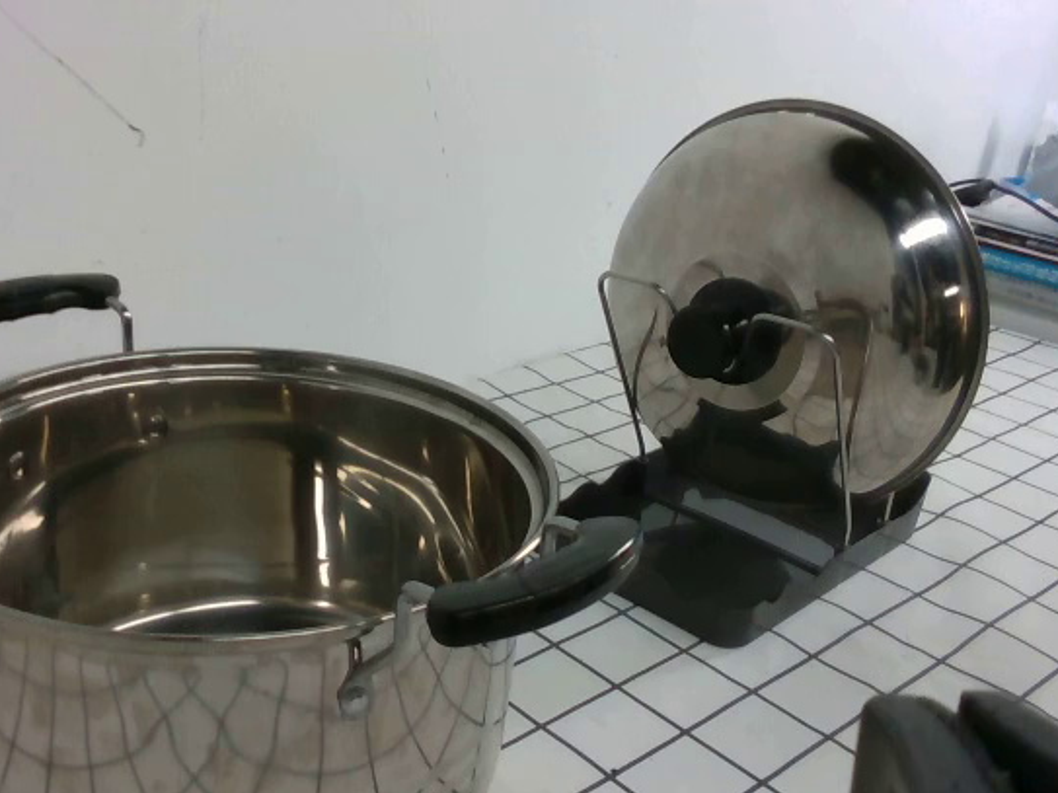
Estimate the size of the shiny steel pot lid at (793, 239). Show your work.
True size: about 19.2 cm
Edge pixels: (788, 100), (805, 497)
Size in the image = sqrt((805 - 788)^2 + (497 - 100)^2) = 397 px
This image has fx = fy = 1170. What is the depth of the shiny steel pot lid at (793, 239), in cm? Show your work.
Depth = focal length * true size / size in the image = 1170 * 19.2 / 397 = 56.6 cm
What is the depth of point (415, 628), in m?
0.347
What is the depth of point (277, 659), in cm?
33.7
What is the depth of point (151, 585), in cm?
52.1
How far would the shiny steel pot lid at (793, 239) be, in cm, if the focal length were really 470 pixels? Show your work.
Depth = focal length * true size / size in the image = 470 * 19.2 / 397 = 22.7 cm
